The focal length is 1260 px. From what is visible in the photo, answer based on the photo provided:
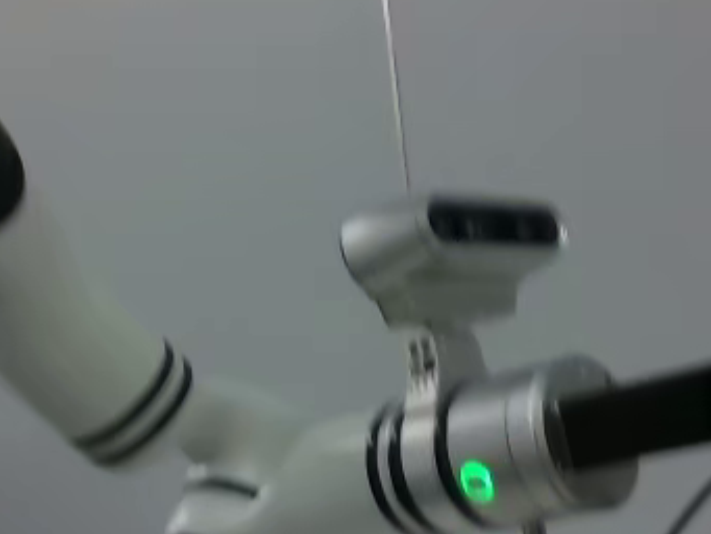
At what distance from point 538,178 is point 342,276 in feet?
0.468

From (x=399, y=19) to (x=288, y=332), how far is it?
0.213 m

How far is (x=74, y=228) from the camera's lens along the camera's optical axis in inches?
31.95

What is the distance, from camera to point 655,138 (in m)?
0.832

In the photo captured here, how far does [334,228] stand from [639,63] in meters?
0.223

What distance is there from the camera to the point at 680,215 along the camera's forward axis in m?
0.835

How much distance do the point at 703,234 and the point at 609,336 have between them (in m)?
0.090

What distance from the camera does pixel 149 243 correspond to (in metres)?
0.814

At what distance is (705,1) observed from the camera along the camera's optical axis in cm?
83.2

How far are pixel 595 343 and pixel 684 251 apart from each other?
83mm

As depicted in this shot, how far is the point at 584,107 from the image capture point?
0.829 metres

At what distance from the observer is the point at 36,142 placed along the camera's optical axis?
0.809 m

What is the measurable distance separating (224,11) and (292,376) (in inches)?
9.35

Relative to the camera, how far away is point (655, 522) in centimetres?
84.1

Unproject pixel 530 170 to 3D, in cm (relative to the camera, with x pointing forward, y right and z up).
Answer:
(82.8, 11.4, 6.3)

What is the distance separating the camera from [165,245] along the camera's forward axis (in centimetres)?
81.4

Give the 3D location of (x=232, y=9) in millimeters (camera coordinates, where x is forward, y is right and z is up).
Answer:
(813, -78, 163)

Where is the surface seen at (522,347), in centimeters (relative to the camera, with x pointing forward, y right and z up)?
(83.1, 11.0, -5.3)
